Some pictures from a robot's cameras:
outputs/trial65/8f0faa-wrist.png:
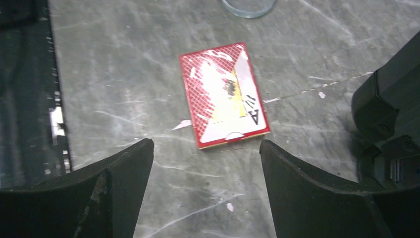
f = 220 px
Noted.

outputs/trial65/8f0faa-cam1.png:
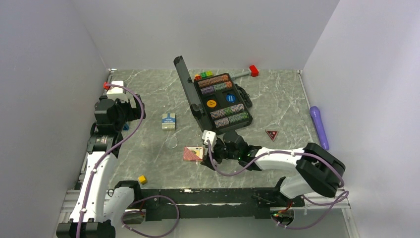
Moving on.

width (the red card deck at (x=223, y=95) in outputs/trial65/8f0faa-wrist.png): 0.065 m
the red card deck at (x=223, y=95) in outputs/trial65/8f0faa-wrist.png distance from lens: 0.195 m
